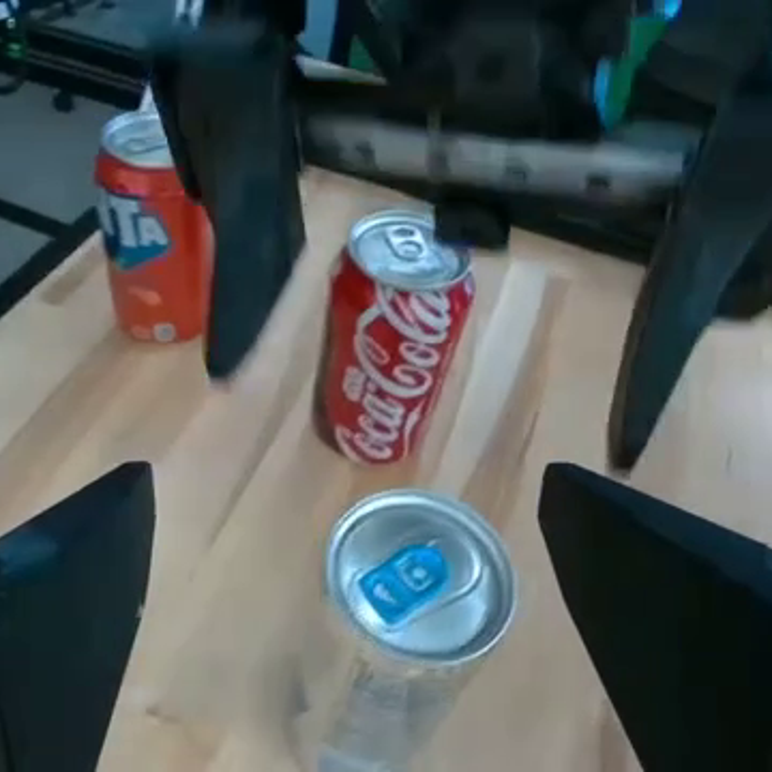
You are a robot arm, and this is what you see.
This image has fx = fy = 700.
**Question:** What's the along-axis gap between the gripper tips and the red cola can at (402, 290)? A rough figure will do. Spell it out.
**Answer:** Seven inches

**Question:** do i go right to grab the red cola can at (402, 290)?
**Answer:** Yes

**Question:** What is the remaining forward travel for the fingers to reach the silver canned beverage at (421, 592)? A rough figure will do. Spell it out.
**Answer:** Two inches

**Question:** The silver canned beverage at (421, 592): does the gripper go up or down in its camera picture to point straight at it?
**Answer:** Down

